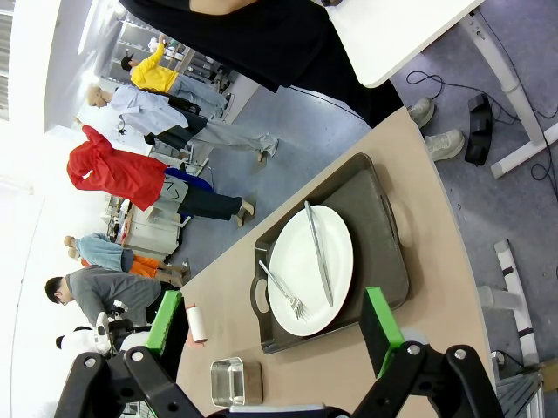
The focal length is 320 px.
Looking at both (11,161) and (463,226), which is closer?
(463,226)

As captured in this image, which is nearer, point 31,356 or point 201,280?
point 201,280

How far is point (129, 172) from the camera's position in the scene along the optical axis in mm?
2342

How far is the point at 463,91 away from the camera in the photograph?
131.8cm

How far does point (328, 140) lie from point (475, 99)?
1027 mm

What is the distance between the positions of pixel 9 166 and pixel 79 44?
2433 mm

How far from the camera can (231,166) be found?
3.492 m

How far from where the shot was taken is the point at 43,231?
166.57 inches

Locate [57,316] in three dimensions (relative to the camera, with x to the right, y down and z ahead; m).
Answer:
(-3.323, 1.518, 3.749)

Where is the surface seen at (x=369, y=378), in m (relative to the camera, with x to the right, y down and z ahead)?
(0.142, 0.258, 0.443)

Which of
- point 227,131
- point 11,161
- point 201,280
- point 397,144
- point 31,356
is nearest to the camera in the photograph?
point 397,144

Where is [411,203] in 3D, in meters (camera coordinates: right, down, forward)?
(0.210, -0.019, 0.474)

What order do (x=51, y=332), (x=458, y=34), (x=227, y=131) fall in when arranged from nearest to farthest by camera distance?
1. (x=458, y=34)
2. (x=227, y=131)
3. (x=51, y=332)

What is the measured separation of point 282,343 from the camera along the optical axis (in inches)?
25.17

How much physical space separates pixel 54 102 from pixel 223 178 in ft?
10.605

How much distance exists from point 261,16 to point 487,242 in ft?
3.833

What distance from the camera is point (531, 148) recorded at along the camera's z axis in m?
0.959

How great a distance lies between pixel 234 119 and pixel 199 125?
1473 mm

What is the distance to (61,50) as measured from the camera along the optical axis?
323.0 cm

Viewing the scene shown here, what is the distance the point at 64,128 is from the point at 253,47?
5326mm

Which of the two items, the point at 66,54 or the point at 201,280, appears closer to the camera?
the point at 201,280

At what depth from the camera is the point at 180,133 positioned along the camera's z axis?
7.833 feet

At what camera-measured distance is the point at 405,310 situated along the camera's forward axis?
43.1 centimetres
